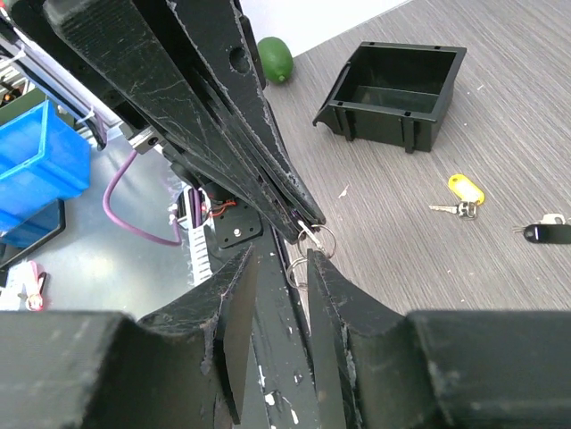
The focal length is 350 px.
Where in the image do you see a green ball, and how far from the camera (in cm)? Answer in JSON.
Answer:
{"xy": [275, 58], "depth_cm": 58.4}

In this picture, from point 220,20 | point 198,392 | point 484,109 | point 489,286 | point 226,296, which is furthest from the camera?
point 484,109

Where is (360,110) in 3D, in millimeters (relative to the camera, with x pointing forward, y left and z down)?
(442, -94, -131)

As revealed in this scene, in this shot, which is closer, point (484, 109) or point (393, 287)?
point (393, 287)

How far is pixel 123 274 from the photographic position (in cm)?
54.3

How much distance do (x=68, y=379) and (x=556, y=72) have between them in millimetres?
605

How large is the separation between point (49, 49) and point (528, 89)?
54.4cm

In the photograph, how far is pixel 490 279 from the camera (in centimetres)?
37.5

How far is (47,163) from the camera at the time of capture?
23.16 inches

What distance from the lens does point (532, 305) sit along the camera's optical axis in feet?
1.156

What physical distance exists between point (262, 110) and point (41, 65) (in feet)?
2.182

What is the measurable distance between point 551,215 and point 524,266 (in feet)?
0.223

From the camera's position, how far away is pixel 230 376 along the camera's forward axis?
84mm

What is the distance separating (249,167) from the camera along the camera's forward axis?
5.57 inches

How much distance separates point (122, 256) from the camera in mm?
561

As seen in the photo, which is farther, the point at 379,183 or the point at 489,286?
the point at 379,183

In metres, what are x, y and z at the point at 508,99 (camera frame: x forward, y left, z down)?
(0.464, -0.298, -0.153)

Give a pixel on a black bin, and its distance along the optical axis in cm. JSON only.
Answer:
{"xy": [393, 82], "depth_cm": 52.7}

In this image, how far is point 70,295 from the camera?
559mm
